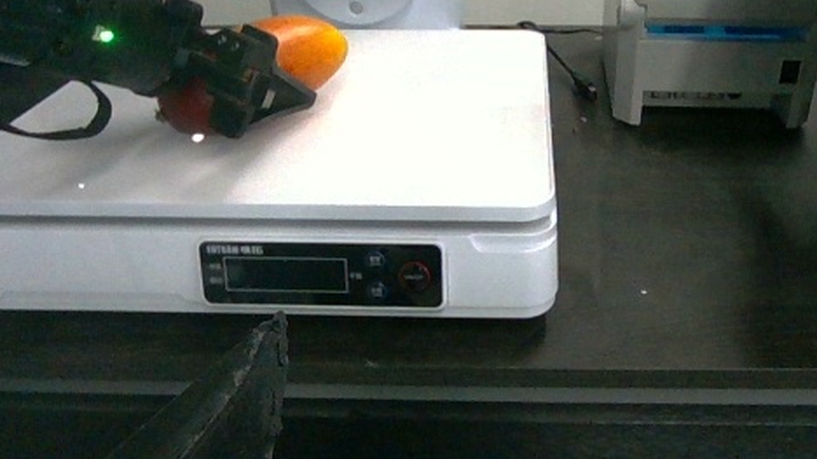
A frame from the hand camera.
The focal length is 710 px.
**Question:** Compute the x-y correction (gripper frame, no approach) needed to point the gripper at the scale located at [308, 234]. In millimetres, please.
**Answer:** 115 millimetres to the left, then 142 millimetres down.

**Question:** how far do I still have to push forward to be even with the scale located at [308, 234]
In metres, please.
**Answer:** 0.232 metres.

